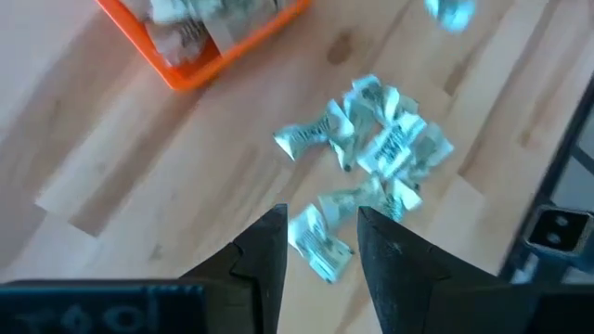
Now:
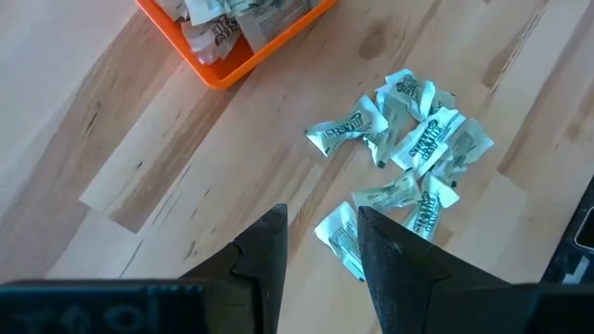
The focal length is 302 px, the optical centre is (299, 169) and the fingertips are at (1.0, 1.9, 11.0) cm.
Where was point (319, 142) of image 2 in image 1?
[287, 145]
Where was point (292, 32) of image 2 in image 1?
[260, 37]
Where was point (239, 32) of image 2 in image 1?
[207, 35]
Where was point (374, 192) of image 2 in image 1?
[340, 195]
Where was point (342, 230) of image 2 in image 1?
[309, 232]
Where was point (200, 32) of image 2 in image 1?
[166, 33]
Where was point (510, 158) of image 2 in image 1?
[469, 161]
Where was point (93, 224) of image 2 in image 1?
[50, 228]
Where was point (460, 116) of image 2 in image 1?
[422, 122]
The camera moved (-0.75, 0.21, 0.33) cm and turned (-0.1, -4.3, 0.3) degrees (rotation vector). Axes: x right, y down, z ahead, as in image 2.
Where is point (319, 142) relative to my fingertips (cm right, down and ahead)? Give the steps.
In image 1: (287, 145)
Lens distortion: small
Corrected for the turn = (287, 145) rotated by (0.1, 4.3, -0.3) degrees = (310, 144)
Shift in x = 310 - 319 = -9 px, too small to triangulate
Depth by eye ≈ 22.5 cm
Right of the camera = (x - centre x) × depth / focal length = (319 - 299) × 22.5 / 302 = 1.5 cm
Down from the camera = (y - centre y) × depth / focal length = (142 - 169) × 22.5 / 302 = -2.0 cm
Offset = (right, down, depth) - fingertips = (1.5, -2.0, 22.5) - (1.0, 1.9, 11.0) = (0.5, -3.9, 11.5) cm
Between the fingers? no
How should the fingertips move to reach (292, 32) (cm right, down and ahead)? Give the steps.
In image 1: (260, 37)
Lens distortion: small, but the parallax is too slight for a reliable depth
Depth by eye ≈ 20.3 cm
Right of the camera = (x - centre x) × depth / focal length = (292 - 299) × 20.3 / 302 = -0.5 cm
Down from the camera = (y - centre y) × depth / focal length = (32 - 169) × 20.3 / 302 = -9.2 cm
Offset = (right, down, depth) - fingertips = (-0.5, -9.2, 20.3) - (1.0, 1.9, 11.0) = (-1.5, -11.1, 9.3) cm
Between the fingers? no
